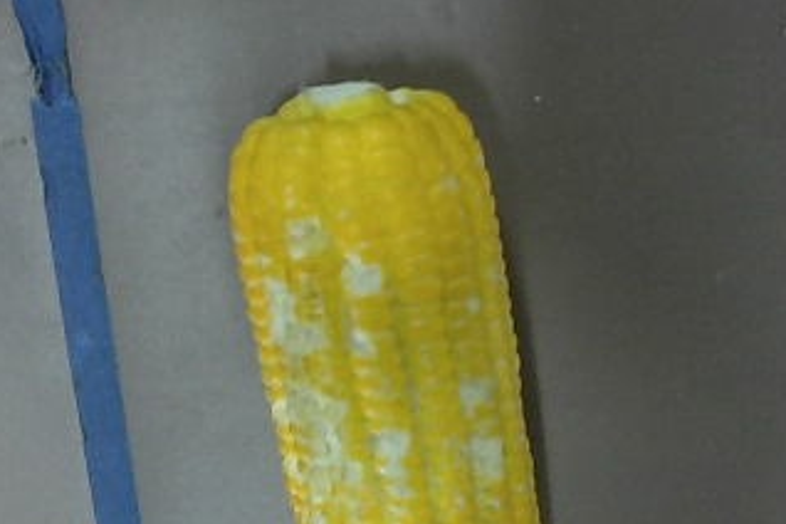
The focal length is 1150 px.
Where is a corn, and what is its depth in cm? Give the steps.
Pixel: (367, 245)
Opposite edges: (285, 480), (524, 436)
Span in pixels = sqrt((524 - 285)^2 + (480 - 436)^2) = 243 px
True span ≈ 4.4 cm
Depth = focal length * true span / span in pixels = 1150 * 4.4 / 243 = 20.8 cm
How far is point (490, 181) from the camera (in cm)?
23.1
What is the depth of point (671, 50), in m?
0.23
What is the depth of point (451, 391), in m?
0.20
